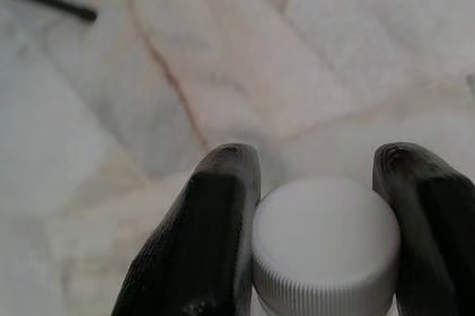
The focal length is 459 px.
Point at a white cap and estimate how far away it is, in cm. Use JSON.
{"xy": [325, 251], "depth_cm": 7.7}
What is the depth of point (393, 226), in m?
0.081
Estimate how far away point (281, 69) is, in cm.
66.6
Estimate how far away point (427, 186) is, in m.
0.074
